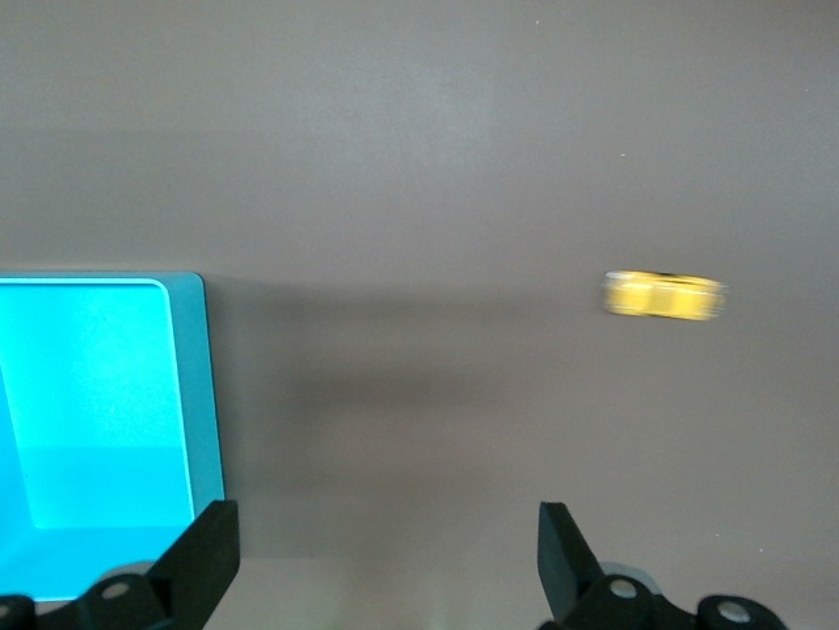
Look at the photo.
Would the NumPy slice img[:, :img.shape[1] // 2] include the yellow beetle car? no
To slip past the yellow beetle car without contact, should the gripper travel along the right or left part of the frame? left
